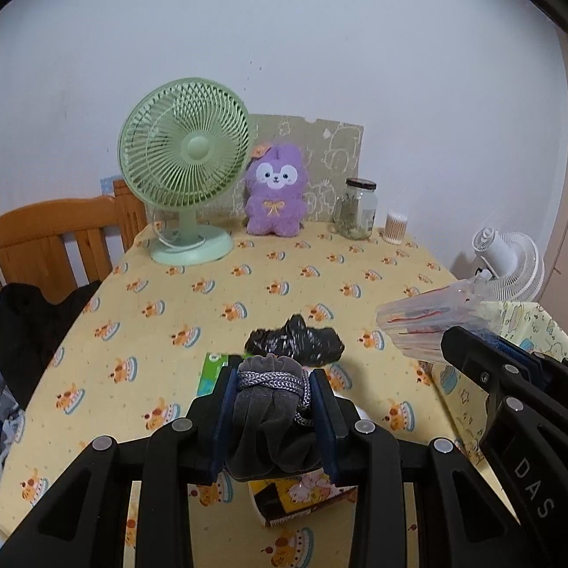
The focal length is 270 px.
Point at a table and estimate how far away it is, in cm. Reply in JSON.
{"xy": [163, 306], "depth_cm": 36.2}
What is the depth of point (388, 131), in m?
0.541
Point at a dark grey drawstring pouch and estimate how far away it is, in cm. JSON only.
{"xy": [268, 418], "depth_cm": 10.1}
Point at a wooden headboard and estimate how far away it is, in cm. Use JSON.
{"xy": [44, 231], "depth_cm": 57.3}
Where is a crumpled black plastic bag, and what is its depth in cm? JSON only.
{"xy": [296, 342], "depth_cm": 27.3}
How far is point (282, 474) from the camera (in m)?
0.098
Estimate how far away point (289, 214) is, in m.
0.557
